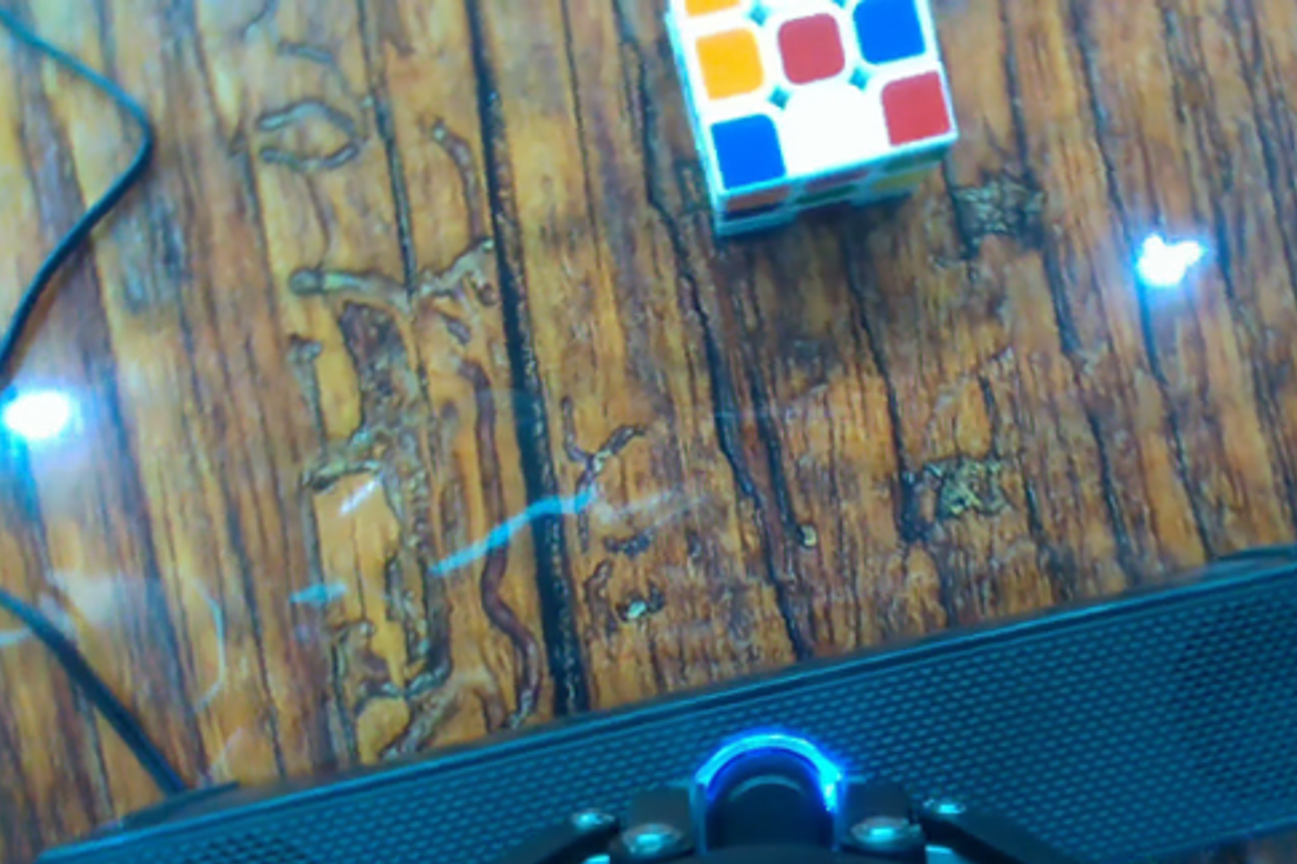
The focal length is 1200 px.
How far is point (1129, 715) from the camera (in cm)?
27.9
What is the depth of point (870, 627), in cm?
33.0
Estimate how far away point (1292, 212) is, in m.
0.333
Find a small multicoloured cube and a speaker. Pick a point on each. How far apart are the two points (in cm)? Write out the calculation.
Small multicoloured cube: pixel (808, 97), depth ≈ 26.7 cm
Speaker: pixel (1210, 680), depth ≈ 28.1 cm
Offset across the image ≈ 16.1 cm
Depth offset = 28.1 - 26.7 = 1.4 cm
Distance = √(offset across the image² + depth offset²) = √(16.1² + 1.4²) = 16.2 cm
